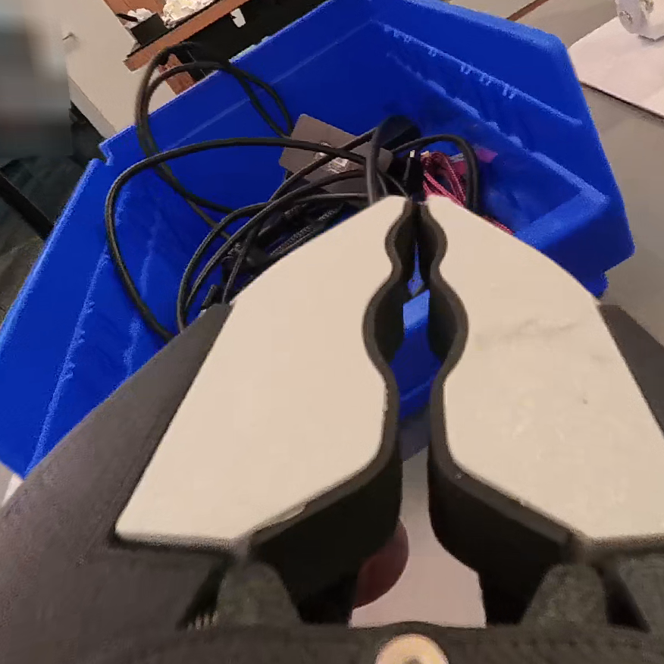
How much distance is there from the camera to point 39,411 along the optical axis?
0.230 metres

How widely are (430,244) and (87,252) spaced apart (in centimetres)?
24.9

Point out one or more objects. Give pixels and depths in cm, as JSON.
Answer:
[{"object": "blue bin", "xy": [517, 92], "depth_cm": 20.9}]

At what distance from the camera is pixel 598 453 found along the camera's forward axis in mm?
70

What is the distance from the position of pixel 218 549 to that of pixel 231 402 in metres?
0.020

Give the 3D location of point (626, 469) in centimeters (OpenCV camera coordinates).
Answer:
(3.4, 1.5, 6.8)

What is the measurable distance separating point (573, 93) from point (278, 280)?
0.125 metres

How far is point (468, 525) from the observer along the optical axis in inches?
2.86

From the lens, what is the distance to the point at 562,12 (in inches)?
17.22

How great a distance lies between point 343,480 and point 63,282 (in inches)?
9.78

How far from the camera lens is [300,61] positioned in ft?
1.340

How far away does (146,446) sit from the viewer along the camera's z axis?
78 mm

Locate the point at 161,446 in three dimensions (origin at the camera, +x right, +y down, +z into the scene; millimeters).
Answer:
(-19, 13, 78)

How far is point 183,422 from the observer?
0.264ft

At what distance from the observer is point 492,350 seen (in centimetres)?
8.5
